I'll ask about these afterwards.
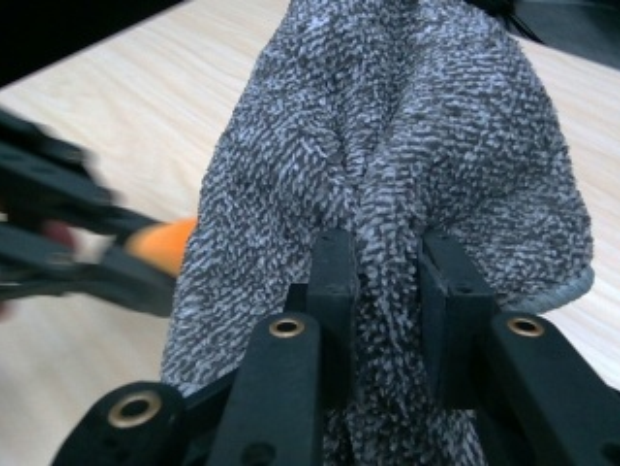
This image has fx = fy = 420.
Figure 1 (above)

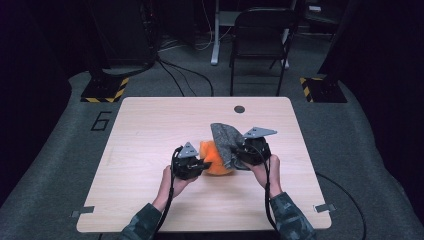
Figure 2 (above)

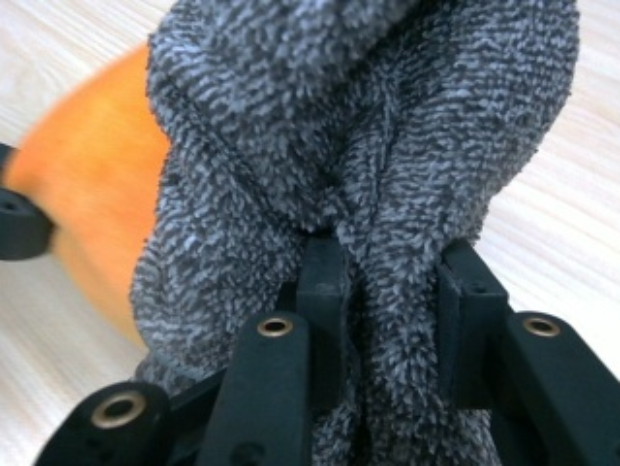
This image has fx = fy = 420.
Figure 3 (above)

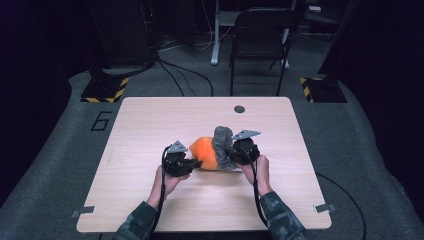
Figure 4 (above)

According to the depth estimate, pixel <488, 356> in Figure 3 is 0.072 metres from the camera.
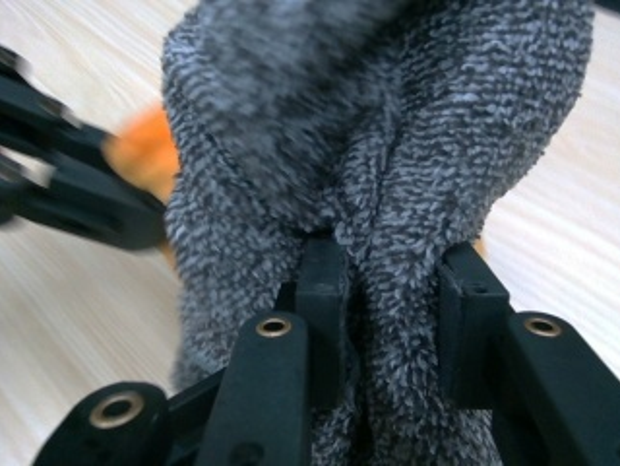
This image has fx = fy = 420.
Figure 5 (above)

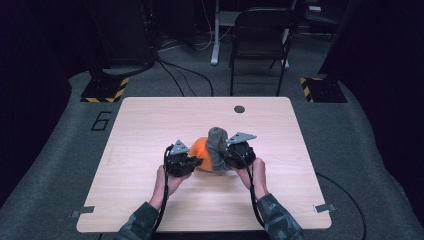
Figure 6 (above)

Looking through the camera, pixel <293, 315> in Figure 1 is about 0.071 metres away.
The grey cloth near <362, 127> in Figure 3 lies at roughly 0.087 metres from the camera.
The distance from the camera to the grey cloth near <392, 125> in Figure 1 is 0.108 metres.
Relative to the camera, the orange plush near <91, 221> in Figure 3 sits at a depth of 0.129 metres.
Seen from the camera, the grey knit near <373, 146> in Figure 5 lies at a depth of 0.084 metres.
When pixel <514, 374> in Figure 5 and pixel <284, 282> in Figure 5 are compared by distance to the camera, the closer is pixel <514, 374> in Figure 5.
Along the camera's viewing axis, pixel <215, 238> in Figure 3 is 0.086 metres out.
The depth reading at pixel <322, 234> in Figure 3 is 0.091 metres.
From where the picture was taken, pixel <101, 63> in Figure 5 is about 0.334 metres away.
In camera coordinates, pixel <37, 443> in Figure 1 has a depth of 0.235 metres.
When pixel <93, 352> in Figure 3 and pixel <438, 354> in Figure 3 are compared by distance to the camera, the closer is pixel <438, 354> in Figure 3.
